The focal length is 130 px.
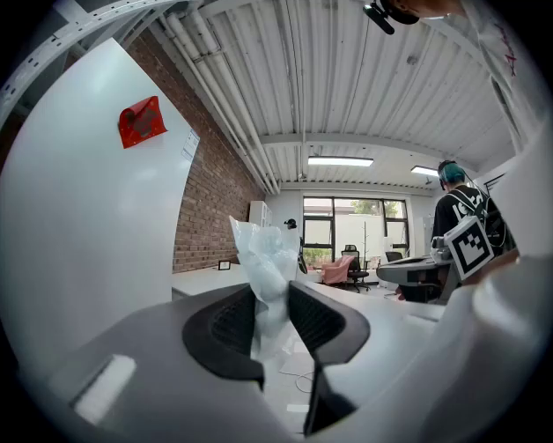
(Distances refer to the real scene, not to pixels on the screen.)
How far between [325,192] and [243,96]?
327.2cm

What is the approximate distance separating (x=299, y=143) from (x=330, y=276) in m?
2.818

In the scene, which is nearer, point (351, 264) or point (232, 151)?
point (232, 151)

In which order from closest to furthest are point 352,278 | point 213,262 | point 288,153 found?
point 213,262 → point 288,153 → point 352,278

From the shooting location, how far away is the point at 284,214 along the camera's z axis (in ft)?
12.625

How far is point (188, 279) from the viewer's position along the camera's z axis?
92.4 cm

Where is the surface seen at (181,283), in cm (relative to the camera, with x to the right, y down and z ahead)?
(-68.9, 45.3, 81.0)

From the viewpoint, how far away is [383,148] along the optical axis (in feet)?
5.885

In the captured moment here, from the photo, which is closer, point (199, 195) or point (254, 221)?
point (199, 195)

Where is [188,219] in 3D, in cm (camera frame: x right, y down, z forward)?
(-85.0, -1.5, 116.5)

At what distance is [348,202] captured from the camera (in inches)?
157.82

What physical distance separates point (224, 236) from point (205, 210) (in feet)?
1.773

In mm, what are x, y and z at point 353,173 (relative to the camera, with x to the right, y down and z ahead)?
(2078, -1279, 3202)

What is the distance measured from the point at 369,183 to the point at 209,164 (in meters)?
4.348

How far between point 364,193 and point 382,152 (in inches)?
69.00

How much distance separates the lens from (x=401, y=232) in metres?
3.615

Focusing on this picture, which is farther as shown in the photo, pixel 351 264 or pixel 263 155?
pixel 351 264

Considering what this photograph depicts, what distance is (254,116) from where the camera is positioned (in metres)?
1.718

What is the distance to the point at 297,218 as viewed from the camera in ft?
12.439

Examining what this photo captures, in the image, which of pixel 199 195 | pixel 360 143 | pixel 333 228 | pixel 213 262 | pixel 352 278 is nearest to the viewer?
pixel 199 195

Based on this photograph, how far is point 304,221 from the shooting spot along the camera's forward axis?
4038mm

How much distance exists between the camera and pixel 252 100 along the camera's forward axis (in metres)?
1.438

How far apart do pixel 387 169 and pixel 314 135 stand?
7.777 ft
